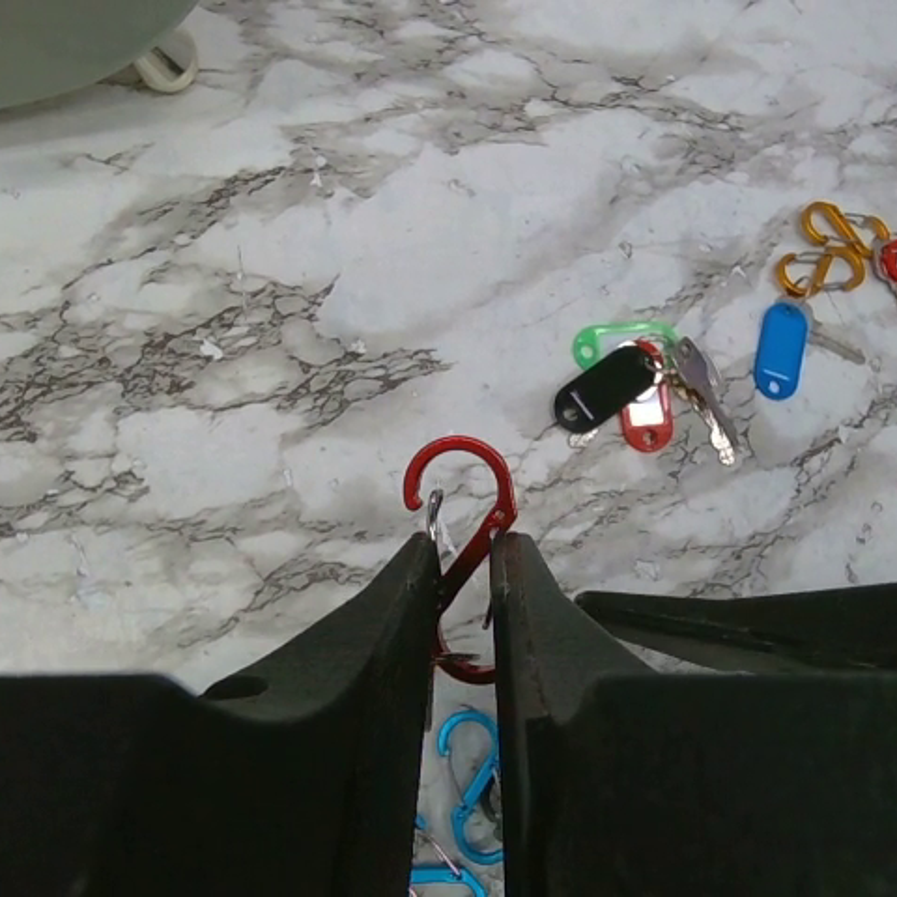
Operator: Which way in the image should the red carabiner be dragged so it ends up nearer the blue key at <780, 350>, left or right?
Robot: right
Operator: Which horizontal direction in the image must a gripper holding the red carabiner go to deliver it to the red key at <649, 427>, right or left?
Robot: right
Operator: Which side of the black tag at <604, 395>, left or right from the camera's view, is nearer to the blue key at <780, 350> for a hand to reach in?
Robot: right
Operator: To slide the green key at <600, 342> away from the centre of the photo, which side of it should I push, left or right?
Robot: left
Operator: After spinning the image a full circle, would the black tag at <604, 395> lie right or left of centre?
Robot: right
